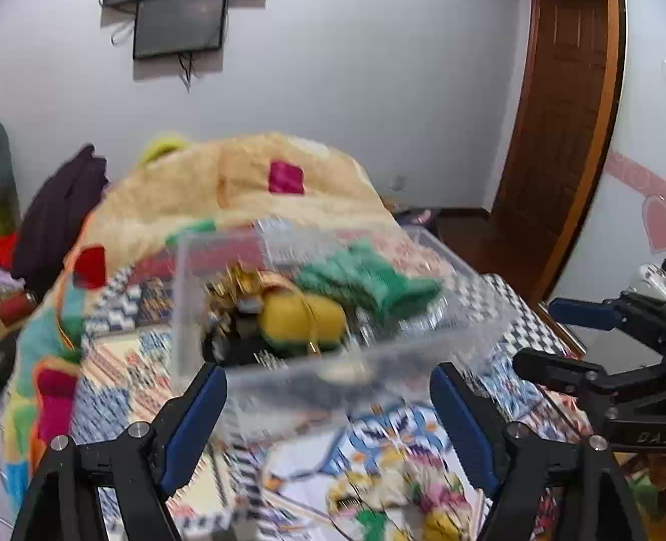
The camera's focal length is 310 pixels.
Query: How far is the surface at [561, 239] from me, looking through this camera? Reply in plain English.
Result: The camera is 104 cm from the surface at [561, 239].
Query: How far is the surface at [419, 449] from me, looking through this camera? Reply in plain English.
Result: The camera is 19 cm from the surface at [419, 449].
Query: How far is the surface at [590, 330] from me, looking through this camera? Reply in plain English.
Result: The camera is 96 cm from the surface at [590, 330].
Query: How far is the surface at [311, 452] from me, looking through this camera? Reply in plain English.
Result: The camera is 18 cm from the surface at [311, 452].
Query: How far is the surface at [216, 457] from me, looking through this camera? Reply in plain English.
Result: The camera is 16 cm from the surface at [216, 457].
Query: How far is the surface at [327, 159] from me, looking through this camera? Reply in plain English.
Result: The camera is 76 cm from the surface at [327, 159].
Query: I want to know how far the surface at [324, 111] is from the camera. Reply in plain English.
Result: Maybe 141 cm.
Query: what is distance between the surface at [311, 452] and the surface at [419, 449]
Reply in plain English.
Result: 8 cm
